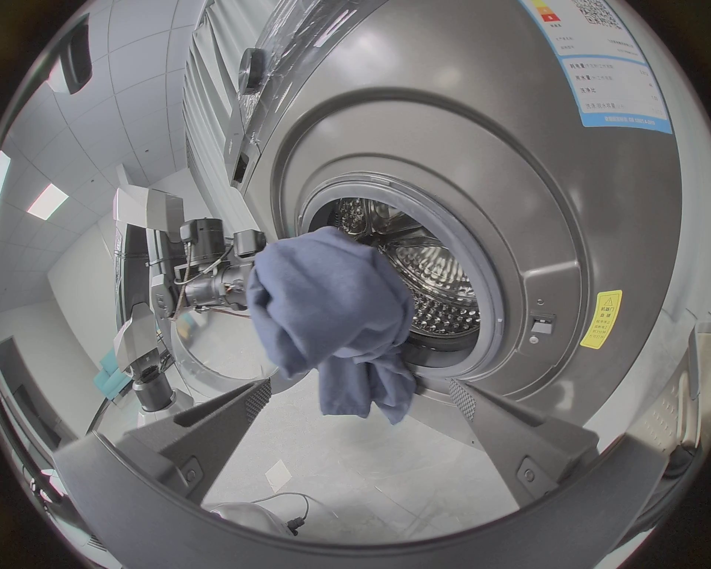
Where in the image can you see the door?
[215,349]

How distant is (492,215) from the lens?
11.0 centimetres

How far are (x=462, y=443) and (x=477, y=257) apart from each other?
526 mm

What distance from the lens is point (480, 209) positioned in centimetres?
11.4

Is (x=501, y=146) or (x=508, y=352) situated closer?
(x=501, y=146)

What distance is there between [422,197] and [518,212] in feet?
0.226

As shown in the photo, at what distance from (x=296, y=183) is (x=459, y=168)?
8.09 inches

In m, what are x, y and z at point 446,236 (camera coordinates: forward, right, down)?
(0.139, 0.070, -0.037)

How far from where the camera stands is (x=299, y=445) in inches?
21.09

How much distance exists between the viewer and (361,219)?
0.584 metres

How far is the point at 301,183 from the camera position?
23.0cm

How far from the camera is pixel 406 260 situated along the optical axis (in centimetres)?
57.2

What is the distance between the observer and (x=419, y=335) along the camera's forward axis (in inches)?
14.44

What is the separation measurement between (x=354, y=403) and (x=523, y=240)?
311 mm

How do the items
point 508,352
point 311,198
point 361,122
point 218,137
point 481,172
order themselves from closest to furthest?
point 481,172, point 361,122, point 508,352, point 311,198, point 218,137

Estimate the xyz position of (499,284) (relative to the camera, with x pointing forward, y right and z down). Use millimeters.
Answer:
(132, 113, 1)

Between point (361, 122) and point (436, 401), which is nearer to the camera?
point (361, 122)

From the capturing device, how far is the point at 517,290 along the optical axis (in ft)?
0.406
